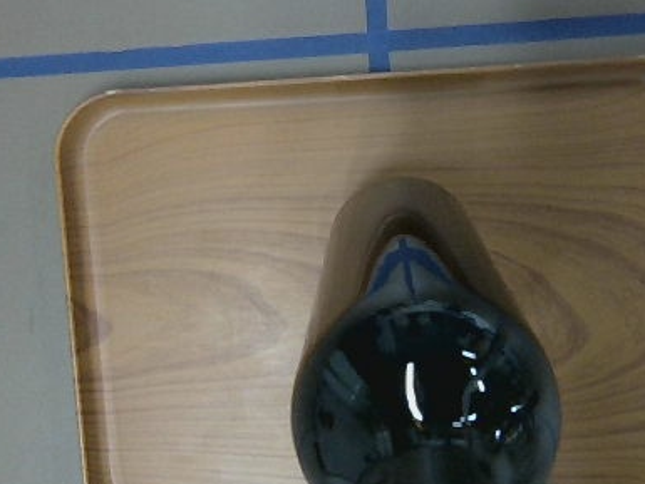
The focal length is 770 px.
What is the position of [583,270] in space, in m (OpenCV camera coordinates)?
(0.126, 0.014, 0.365)

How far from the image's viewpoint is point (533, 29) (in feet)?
1.190

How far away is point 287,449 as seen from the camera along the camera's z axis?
389 mm

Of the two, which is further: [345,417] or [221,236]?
[221,236]

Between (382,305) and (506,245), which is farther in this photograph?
(506,245)

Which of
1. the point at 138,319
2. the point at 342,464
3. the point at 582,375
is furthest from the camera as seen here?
the point at 138,319

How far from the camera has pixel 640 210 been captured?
360mm

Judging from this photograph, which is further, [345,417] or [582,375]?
[582,375]

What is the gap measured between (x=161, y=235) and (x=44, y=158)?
70mm

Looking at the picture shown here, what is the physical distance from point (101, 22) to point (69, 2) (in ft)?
0.060

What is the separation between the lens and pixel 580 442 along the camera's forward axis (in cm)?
37.0

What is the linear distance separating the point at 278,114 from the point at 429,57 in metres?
0.078

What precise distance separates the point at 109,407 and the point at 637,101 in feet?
0.981

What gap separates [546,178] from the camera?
0.364 metres

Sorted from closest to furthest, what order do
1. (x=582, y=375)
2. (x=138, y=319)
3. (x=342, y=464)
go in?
1. (x=342, y=464)
2. (x=582, y=375)
3. (x=138, y=319)

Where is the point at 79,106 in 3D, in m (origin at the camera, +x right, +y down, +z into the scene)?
(-0.115, -0.065, 0.383)

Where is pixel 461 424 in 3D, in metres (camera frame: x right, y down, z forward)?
(0.032, 0.042, 0.177)

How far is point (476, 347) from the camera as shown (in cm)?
18.6

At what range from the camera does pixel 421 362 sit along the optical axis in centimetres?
18.3

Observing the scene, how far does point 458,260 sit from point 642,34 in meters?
0.197

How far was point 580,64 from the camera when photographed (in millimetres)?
358

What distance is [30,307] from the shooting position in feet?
1.320

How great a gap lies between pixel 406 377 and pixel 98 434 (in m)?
0.262
